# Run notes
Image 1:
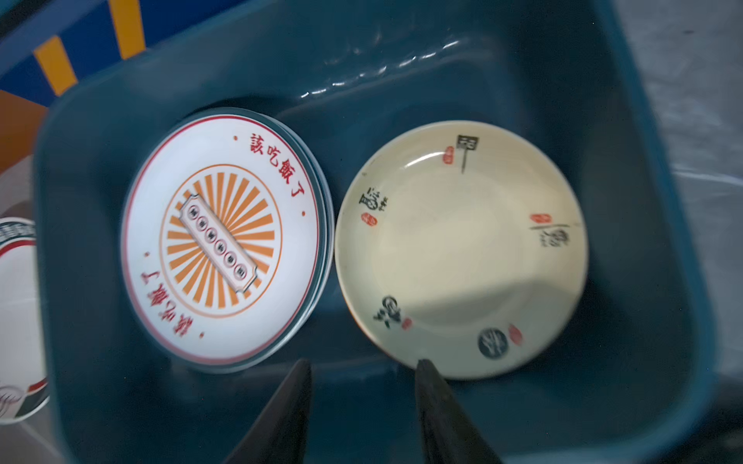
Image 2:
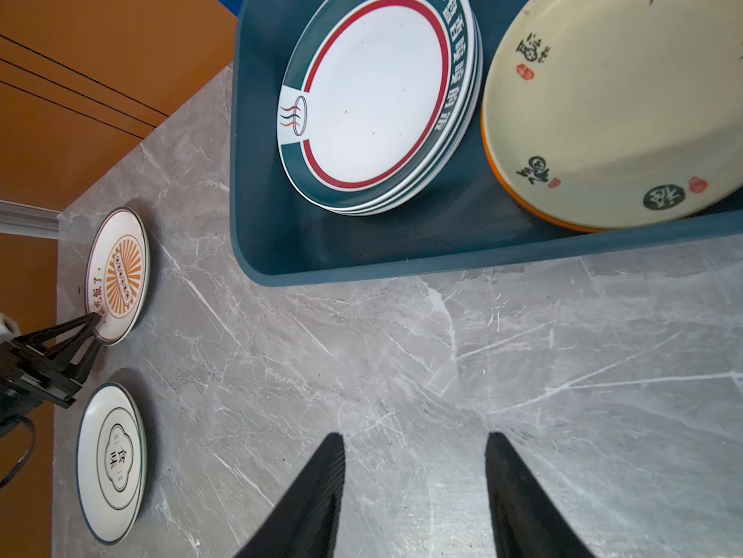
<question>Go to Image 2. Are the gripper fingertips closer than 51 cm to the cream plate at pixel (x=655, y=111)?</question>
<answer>yes</answer>
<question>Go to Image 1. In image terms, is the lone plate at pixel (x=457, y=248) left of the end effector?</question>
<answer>no</answer>
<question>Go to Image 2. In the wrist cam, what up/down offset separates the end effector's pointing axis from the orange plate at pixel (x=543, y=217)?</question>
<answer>up by 3.0 cm</answer>
